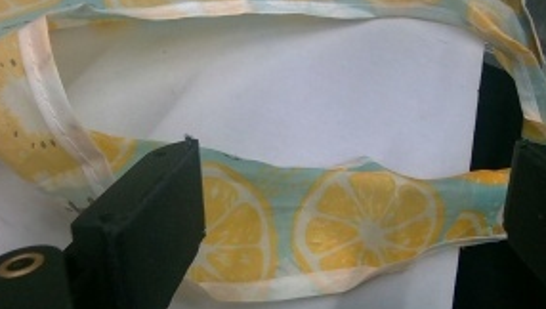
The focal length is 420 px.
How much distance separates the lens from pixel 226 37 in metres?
0.181

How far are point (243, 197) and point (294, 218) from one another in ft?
0.062

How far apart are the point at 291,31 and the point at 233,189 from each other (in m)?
0.088

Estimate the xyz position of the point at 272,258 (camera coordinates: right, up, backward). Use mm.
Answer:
(0, -33, -134)

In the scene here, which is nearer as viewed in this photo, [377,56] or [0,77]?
[0,77]

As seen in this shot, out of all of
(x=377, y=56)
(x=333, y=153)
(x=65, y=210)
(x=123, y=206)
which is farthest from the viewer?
(x=377, y=56)

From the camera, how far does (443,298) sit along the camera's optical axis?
0.441ft

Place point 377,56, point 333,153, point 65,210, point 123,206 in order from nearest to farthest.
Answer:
point 123,206, point 65,210, point 333,153, point 377,56

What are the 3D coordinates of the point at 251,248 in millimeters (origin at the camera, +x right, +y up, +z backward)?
(-7, -30, -135)

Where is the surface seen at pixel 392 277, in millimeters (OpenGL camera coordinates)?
(40, -41, -136)

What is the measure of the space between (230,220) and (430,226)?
7.1cm

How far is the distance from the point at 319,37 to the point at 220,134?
0.228ft

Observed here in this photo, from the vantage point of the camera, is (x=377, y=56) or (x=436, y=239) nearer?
(x=436, y=239)

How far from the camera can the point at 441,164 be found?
160 millimetres

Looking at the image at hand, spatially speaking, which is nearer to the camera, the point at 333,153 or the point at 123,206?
the point at 123,206

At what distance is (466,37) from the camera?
19.8cm

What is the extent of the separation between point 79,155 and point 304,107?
0.083m

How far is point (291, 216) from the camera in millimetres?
140

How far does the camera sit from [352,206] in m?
0.144

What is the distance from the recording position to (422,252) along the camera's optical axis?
14.0cm

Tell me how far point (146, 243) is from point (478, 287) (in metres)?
0.125

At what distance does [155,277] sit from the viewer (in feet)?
0.254

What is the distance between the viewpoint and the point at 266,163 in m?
0.152
